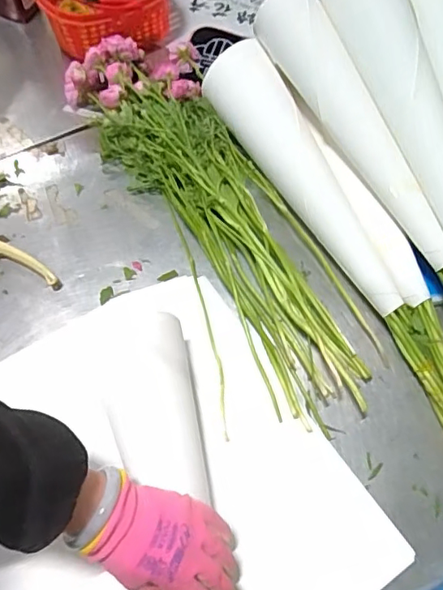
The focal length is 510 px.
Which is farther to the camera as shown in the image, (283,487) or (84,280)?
(84,280)

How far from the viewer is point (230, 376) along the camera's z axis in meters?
0.582

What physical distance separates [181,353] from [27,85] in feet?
1.624

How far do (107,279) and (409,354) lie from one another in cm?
36.7

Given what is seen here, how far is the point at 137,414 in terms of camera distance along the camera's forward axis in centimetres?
57.4

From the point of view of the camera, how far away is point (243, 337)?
0.597m

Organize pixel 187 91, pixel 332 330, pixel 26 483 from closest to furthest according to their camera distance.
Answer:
1. pixel 26 483
2. pixel 332 330
3. pixel 187 91

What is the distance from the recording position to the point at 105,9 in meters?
0.727

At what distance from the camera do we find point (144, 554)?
1.313 feet

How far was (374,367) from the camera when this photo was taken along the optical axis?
58.8cm

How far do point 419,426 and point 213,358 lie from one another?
24.1 cm

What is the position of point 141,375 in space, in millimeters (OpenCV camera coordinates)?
(-91, 93, 589)

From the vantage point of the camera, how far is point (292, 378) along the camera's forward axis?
0.580 m

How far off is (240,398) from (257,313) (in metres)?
0.102

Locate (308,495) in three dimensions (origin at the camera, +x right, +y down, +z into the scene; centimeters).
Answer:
(9.0, 20.7, 52.3)

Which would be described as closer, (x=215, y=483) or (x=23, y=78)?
(x=215, y=483)

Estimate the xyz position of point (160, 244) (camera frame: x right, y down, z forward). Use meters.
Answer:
(-0.077, -0.064, 0.655)

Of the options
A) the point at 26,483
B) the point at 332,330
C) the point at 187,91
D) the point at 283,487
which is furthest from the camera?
the point at 187,91

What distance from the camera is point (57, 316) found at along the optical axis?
614 mm

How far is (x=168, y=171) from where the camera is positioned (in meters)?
0.665

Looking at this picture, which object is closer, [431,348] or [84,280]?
[431,348]

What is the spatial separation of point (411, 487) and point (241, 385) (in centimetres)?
21.1

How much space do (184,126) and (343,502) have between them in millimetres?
499
